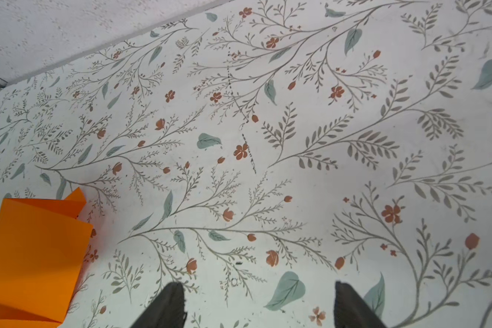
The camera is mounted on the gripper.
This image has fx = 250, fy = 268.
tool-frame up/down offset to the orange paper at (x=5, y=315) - down by 151 millimeters
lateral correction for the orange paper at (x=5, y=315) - left
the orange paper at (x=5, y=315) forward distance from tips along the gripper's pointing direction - 91 millimeters
